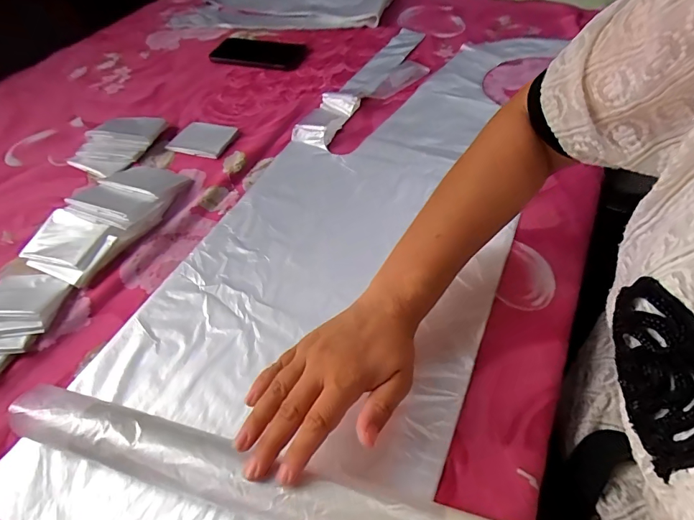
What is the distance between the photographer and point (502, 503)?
28.6cm

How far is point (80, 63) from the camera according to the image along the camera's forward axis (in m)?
0.724

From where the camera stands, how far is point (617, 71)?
25.4 cm

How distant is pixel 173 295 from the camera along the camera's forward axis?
401mm

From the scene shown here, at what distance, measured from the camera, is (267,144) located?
1.836 feet

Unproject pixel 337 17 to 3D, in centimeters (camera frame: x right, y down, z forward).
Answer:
(-1.8, -45.5, 76.9)

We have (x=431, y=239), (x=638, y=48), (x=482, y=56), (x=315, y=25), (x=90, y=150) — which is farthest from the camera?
(x=315, y=25)

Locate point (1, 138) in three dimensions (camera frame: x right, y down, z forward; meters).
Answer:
(-0.494, -0.174, 0.585)

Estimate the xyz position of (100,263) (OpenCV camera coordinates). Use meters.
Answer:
(-0.252, 0.004, 0.419)

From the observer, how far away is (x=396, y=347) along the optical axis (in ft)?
0.938

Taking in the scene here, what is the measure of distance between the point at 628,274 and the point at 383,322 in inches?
7.52

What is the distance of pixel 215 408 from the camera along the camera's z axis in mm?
330

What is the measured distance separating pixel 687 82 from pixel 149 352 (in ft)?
1.418

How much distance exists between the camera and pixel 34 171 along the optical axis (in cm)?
54.6

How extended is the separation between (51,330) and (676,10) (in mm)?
514

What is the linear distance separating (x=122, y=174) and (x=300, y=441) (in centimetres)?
39.9

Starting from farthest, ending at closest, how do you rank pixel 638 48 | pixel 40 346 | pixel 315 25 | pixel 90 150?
pixel 315 25 > pixel 90 150 > pixel 40 346 > pixel 638 48

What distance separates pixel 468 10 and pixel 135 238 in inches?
27.99

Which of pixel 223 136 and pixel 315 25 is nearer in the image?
pixel 223 136

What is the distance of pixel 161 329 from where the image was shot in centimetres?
37.9

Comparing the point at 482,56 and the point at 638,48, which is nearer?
the point at 638,48

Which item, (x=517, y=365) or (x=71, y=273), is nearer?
(x=517, y=365)

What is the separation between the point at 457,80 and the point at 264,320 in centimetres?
47.1
